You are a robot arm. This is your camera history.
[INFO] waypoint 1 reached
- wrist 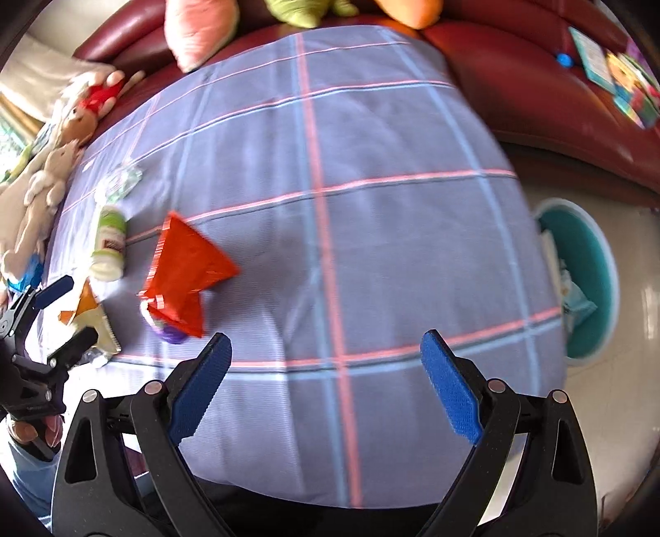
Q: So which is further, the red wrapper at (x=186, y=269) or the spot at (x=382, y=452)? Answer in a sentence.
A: The red wrapper at (x=186, y=269) is the more distant one.
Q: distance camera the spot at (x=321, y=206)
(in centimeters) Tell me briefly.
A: Looks like 22.6 cm.
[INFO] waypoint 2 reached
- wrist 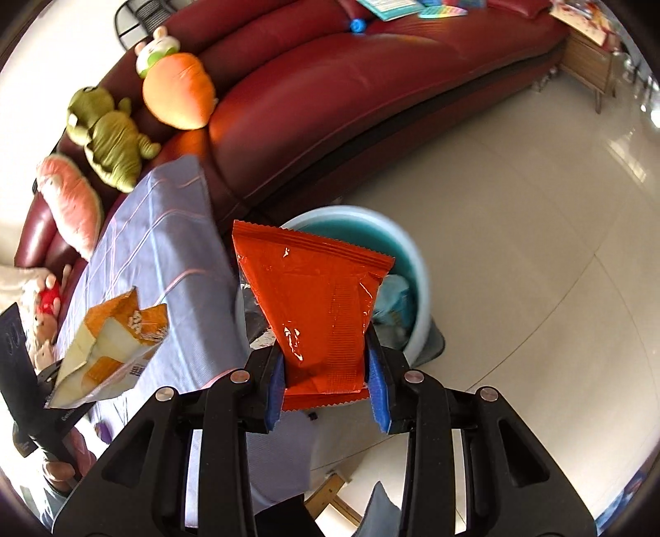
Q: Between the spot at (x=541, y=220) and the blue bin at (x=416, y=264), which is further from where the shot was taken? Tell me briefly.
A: Farther: the spot at (x=541, y=220)
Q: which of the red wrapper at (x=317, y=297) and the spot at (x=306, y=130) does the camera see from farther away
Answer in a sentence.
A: I'd go with the spot at (x=306, y=130).
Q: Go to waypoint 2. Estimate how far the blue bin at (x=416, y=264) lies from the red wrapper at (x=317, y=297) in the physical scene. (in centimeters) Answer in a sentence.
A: It comes to 17.8 cm.
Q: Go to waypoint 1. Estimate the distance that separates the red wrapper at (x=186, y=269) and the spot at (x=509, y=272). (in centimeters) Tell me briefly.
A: Roughly 27.7 cm.
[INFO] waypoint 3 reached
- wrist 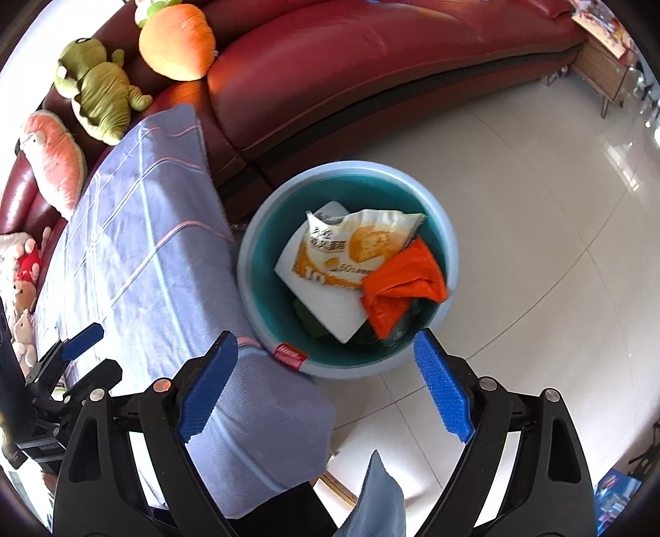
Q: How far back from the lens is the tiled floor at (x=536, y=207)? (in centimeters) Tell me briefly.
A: Close to 58.6 cm.
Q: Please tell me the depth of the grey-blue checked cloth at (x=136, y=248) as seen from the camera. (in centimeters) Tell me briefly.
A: 26.1 cm.
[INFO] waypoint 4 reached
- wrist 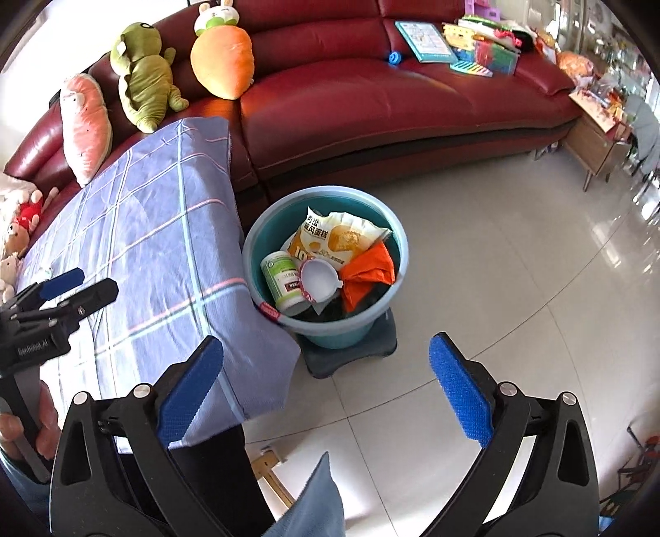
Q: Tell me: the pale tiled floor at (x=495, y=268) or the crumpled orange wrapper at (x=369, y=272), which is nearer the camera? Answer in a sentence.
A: The crumpled orange wrapper is in front.
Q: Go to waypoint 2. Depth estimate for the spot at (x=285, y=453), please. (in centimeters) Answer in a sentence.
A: It's roughly 18.5 cm from the lens.
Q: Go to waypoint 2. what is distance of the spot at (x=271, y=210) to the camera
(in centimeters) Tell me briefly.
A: Estimated at 63.9 cm.
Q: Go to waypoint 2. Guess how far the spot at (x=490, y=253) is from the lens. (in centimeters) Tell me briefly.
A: Approximately 61.9 cm.
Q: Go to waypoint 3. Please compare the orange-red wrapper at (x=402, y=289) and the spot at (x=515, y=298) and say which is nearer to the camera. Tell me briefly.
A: Looks like the orange-red wrapper at (x=402, y=289).
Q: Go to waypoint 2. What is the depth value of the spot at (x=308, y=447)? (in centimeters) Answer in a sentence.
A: The spot at (x=308, y=447) sits about 19.5 cm away.
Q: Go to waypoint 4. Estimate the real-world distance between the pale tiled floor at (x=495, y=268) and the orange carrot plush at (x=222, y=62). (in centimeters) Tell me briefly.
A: Around 122.4 cm, point to point.
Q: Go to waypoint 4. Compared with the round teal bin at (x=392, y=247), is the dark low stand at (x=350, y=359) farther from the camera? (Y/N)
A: Y
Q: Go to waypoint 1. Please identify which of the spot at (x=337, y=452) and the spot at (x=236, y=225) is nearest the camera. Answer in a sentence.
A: It looks like the spot at (x=337, y=452) is nearer.
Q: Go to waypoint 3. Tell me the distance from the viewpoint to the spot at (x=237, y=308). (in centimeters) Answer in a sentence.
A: The depth is 22.9 cm.
